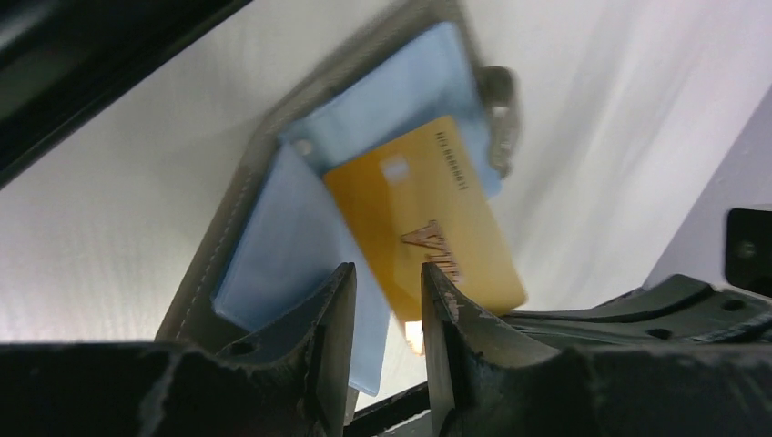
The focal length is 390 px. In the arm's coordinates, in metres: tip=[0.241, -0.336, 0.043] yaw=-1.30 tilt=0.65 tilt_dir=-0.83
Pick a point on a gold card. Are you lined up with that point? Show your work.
Gold card: pixel (411, 200)
Spot straight below the gripper: (373, 255)
Error right in the image ≈ 0.017 m
Error up in the image ≈ 0.020 m
Image right, in the arm's axes = (cos(yaw), sin(yaw)) = (cos(-1.30), sin(-1.30)) = (0.267, -0.964)
Image up, in the arm's axes = (-sin(yaw), cos(yaw)) = (0.964, 0.267)
Move = error right · image right + error up · image up = 0.017 · (0.267, -0.964) + 0.020 · (0.964, 0.267) = (0.024, -0.011) m
New position = tip + move = (0.241, -0.336) + (0.024, -0.011) = (0.265, -0.347) m
Length of the move = √(0.024² + (-0.011)²) = 0.026 m
Lined up (within 0.02 m)? 0.026 ≥ 0.02, so no
